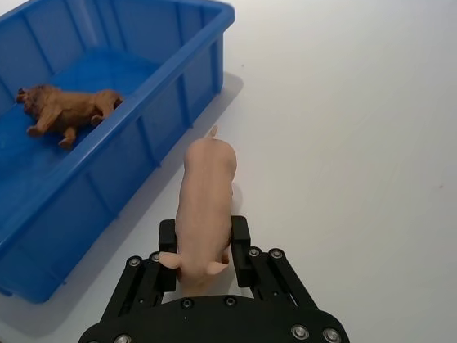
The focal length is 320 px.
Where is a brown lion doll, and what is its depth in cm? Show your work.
Position in the image: (68, 108)
Endpoints: (65, 148), (70, 91)
Span in pixels = √((70 − 65)² + (148 − 91)²) = 57 px
Real span ≈ 4.7 cm
Depth = focal length × real span ÷ span in pixels = 320 × 4.7 ÷ 57 = 26.4 cm
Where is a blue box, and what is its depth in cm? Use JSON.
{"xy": [138, 146], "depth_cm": 20.5}
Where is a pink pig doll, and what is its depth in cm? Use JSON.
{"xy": [208, 187], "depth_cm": 16.6}
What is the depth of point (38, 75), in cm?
30.3
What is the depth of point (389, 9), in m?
0.359
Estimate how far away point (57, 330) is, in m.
0.172
